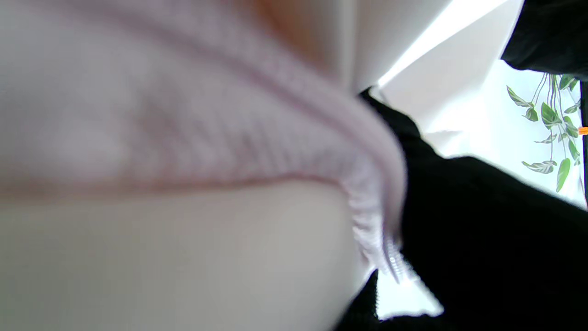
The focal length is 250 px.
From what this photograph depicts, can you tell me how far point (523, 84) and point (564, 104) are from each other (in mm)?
179

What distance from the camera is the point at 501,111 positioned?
64.5 cm

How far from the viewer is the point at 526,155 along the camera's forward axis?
65.3 cm

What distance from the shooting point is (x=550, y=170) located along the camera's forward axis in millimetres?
674

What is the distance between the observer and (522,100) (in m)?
0.672

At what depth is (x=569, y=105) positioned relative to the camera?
2.394ft

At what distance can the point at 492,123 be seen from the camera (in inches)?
24.71

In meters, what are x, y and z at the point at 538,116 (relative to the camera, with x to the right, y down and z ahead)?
(0.711, -0.135, 0.687)

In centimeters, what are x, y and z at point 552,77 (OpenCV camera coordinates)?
(78.4, -25.4, 71.5)

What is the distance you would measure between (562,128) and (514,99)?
0.208 meters

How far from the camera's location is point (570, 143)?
0.718 meters

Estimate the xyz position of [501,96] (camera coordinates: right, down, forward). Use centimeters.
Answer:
(57.5, -17.9, 65.2)

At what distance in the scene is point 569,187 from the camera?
702mm

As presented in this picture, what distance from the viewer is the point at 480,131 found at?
61.6cm
